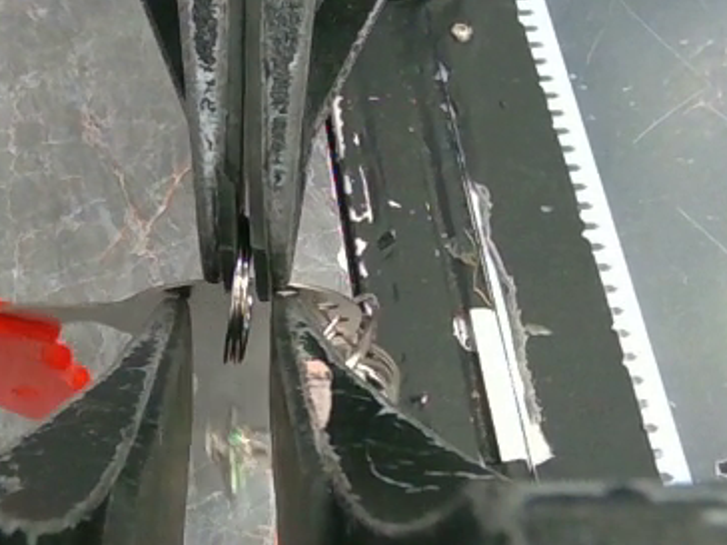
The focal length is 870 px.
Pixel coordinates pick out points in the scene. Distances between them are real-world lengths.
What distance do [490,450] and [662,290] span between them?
116mm

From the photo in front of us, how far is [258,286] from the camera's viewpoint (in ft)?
0.418

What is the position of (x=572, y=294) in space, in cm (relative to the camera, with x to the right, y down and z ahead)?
(9.5, 0.9, 42.3)

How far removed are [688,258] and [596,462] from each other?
0.370ft

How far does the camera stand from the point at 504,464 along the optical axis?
1.282 feet

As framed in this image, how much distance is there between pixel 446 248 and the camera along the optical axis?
42.5cm

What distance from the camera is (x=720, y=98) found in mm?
476

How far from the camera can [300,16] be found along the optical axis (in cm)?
11.2

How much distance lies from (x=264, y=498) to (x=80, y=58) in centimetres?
24.5

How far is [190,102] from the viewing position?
11.4 cm

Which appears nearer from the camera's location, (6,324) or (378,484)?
(378,484)

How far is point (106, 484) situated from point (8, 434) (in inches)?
12.73

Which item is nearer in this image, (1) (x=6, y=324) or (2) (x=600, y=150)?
(1) (x=6, y=324)

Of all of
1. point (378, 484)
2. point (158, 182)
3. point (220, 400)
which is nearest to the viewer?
point (378, 484)

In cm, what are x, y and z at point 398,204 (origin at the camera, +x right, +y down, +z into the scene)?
(1.6, -3.4, 43.1)

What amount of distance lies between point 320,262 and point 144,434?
1.066 feet

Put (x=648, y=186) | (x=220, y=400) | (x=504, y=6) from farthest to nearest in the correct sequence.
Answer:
1. (x=504, y=6)
2. (x=648, y=186)
3. (x=220, y=400)

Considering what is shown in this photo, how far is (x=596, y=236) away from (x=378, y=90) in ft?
0.427

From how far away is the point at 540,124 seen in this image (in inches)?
17.93

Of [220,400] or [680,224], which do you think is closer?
[220,400]

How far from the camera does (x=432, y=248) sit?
1.392ft

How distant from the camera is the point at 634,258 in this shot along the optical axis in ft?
1.425

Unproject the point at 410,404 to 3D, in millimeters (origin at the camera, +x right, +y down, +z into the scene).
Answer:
(19, 58, 395)
